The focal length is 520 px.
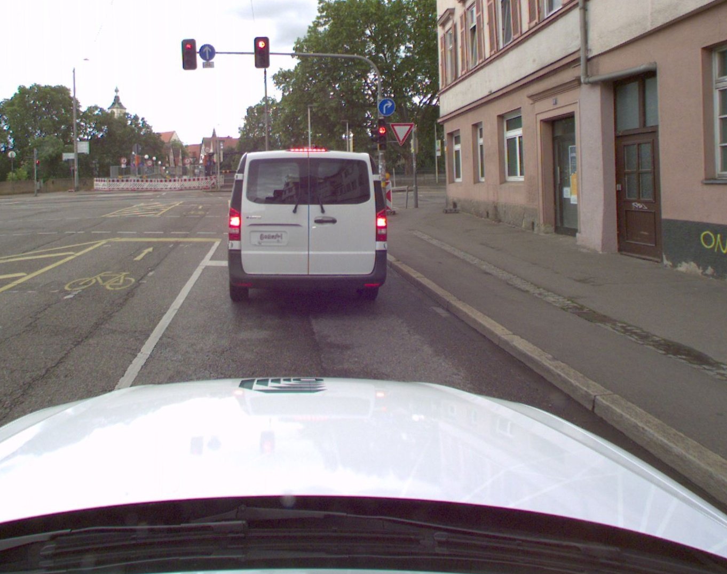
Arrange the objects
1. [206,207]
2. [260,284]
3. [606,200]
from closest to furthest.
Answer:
[260,284] < [606,200] < [206,207]

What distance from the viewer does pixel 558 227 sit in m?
12.3

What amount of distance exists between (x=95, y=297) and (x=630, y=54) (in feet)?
29.7

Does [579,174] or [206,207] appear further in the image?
[206,207]

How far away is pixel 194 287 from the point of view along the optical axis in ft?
23.5

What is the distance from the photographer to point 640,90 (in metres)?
9.03

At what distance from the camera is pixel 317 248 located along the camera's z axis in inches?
230

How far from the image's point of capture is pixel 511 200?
14.1 meters

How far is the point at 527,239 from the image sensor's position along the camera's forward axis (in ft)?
38.5

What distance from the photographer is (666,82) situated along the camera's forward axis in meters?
8.19

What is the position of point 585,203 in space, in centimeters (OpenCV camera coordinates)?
(408, -164, 1053)

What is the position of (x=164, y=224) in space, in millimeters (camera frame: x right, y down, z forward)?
(-6043, -1790, 14771)

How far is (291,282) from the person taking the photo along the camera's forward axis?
572 centimetres

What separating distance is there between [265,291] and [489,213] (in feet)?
36.5

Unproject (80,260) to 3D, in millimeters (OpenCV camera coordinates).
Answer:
(-5234, -428, 8903)

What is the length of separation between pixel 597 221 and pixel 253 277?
7.11 m

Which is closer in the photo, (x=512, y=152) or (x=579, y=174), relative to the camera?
(x=579, y=174)

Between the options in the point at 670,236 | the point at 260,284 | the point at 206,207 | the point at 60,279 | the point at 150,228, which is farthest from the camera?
the point at 206,207

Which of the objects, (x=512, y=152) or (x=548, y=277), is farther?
(x=512, y=152)

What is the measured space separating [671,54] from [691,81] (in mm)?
592

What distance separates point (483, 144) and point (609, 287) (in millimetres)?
9283

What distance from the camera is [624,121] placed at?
9577mm

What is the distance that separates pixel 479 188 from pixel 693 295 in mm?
9856
